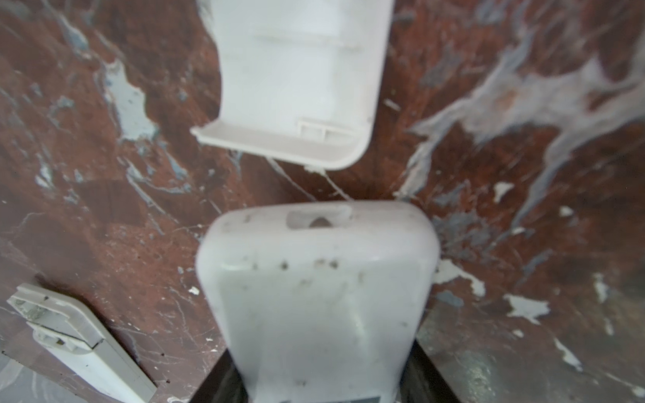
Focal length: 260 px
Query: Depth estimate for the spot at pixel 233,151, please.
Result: approximately 7.2 centimeters
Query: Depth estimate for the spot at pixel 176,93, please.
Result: approximately 6.8 centimeters
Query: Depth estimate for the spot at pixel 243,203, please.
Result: approximately 8.2 centimeters
